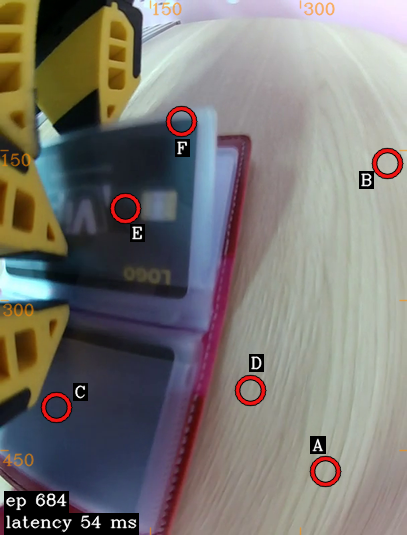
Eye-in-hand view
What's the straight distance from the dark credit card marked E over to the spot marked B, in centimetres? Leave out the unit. 11.1
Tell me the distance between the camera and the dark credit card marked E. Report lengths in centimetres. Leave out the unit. 8.0
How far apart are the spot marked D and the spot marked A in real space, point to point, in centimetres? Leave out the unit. 3.3
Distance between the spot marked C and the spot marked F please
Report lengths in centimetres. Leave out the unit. 9.4
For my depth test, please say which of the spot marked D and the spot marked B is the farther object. spot marked B
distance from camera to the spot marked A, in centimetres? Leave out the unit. 5.4
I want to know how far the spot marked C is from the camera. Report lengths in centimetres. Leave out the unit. 7.3
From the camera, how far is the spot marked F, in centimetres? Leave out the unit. 7.1
